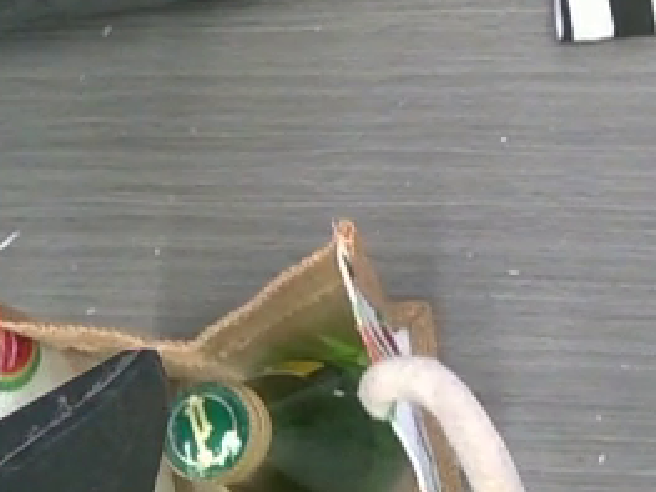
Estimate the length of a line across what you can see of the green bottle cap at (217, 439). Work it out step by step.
True size ~ 2.5 cm
Opposite edges: (211, 480), (225, 386)
Size in pixels = sqrt((225 - 211)**2 + (480 - 386)**2) = 95 px
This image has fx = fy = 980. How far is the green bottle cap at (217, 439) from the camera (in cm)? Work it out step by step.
Distance = focal length * true size / size in pixels = 980 * 2.5 / 95 = 25.8 cm
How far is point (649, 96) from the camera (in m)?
0.457
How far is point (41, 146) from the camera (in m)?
0.497
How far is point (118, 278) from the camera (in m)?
0.475
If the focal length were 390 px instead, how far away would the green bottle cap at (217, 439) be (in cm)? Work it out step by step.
Distance = focal length * true size / size in pixels = 390 * 2.5 / 95 = 10.3 cm
